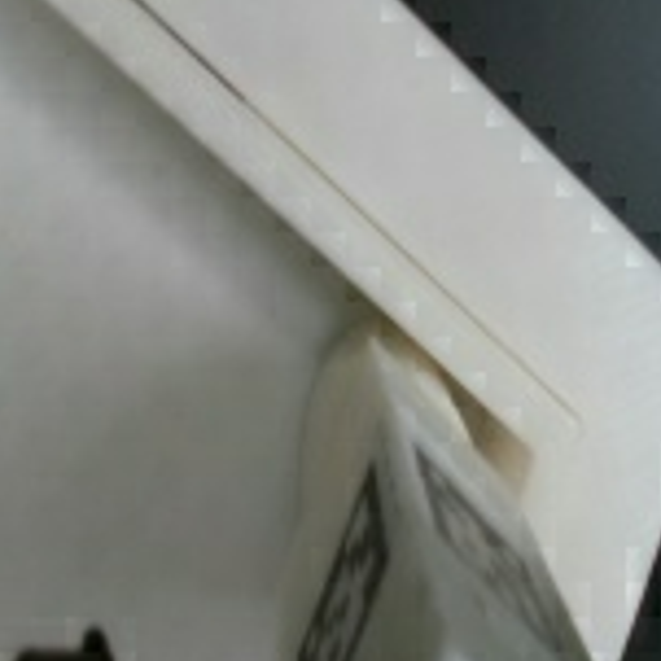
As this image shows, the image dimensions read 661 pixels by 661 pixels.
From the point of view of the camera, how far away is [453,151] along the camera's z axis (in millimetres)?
119

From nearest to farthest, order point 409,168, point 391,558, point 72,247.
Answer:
point 391,558 < point 409,168 < point 72,247

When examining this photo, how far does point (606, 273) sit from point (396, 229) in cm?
3.8

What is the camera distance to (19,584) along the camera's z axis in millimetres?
151

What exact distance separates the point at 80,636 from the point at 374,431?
89mm

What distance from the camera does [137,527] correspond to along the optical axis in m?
0.151

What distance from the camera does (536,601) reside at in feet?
0.288

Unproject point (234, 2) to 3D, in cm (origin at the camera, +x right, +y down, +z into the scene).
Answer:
(-1.6, -3.1, 11.5)

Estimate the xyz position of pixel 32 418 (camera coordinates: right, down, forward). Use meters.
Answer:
(-0.062, 0.010, 0.148)

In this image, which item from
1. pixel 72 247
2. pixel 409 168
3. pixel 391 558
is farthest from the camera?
pixel 72 247

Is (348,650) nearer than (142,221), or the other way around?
(348,650)

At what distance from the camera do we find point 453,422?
0.406 ft

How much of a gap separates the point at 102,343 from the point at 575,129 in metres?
0.104

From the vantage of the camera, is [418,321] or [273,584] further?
[273,584]

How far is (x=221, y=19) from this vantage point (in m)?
0.115

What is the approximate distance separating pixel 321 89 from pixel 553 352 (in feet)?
0.162

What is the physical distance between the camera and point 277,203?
11.8 centimetres

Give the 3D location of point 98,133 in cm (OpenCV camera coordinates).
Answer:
(-4.7, -2.2, 14.2)

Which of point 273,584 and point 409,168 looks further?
point 273,584

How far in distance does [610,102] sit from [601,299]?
0.037m

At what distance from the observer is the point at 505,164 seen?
120mm

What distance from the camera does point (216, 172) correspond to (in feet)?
0.472

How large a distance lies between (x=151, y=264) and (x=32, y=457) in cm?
3.4
